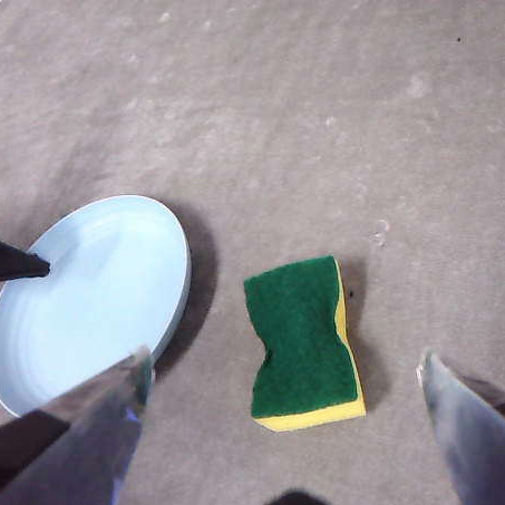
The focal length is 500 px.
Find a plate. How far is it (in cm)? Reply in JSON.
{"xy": [113, 294], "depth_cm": 42.5}
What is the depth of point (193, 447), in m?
0.34
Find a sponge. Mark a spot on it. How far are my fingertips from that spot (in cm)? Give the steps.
Where the fingertips would meet: at (288, 363), depth ≈ 13.4 cm
Sponge: at (308, 387), depth ≈ 29.1 cm
Ahead = object depth - fingertip depth = 29.1 - 13.4 = 15.7 cm
Right of the fingertips ≈ 1.1 cm
Down from the fingertips ≈ 4.4 cm
Straight-line distance = sqrt(ahead^2 + right^2 + down^2) = sqrt(15.7^2 + 1.1^2 + 4.4^2) = 16.3 cm
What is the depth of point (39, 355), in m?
0.42
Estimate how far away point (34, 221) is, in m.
0.53
